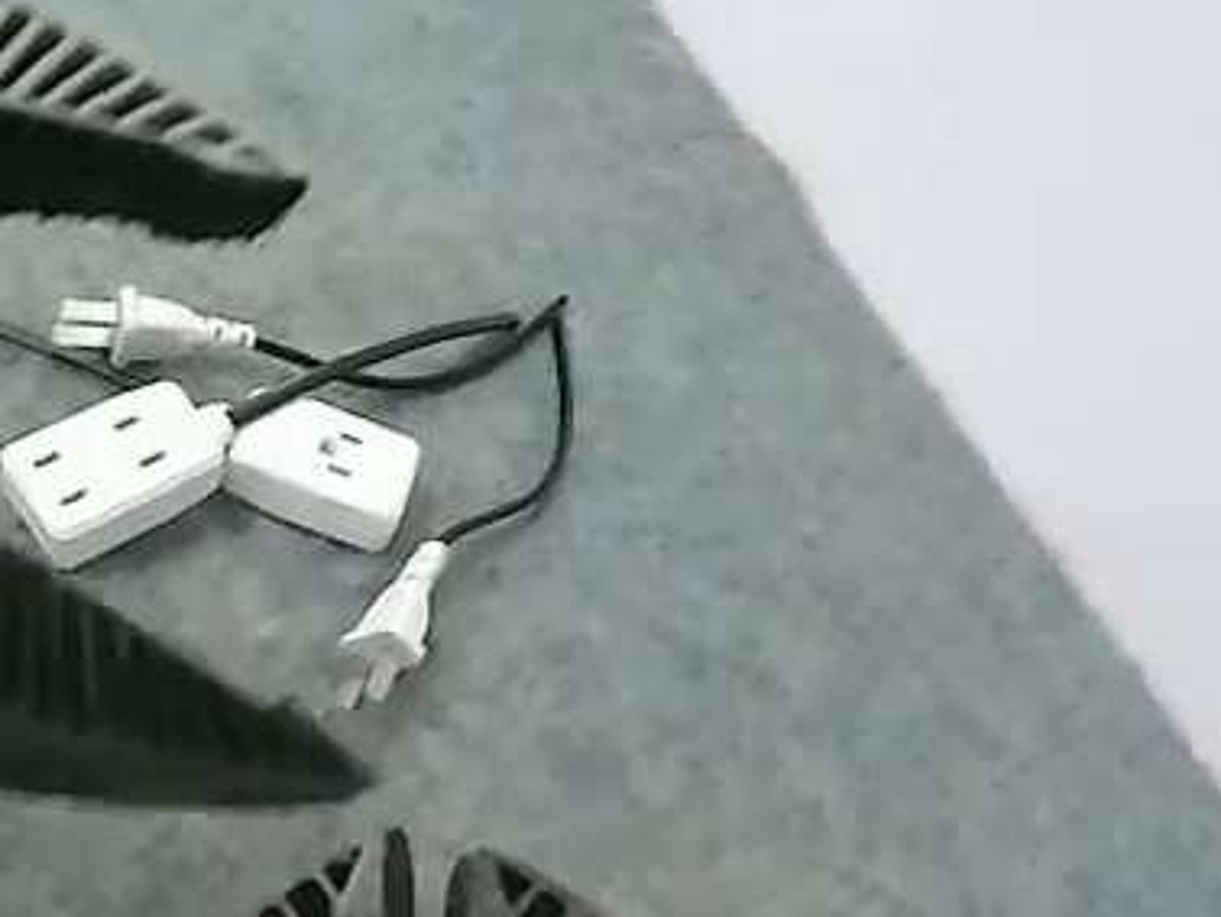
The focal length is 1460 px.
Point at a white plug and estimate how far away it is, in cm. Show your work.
Position in the image: (98, 477)
Opposite edges: (21, 516), (226, 413)
Apparent span = √((226 − 21)² + (516 − 413)²) = 229 px
Physical span ≈ 5.7 cm
Distance from the camera = focal length × physical span ÷ apparent span = 1460 × 5.7 ÷ 229 = 36.3 cm
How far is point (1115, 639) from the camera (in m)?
0.530
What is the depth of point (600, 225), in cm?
51.6
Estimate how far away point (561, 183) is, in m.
0.517
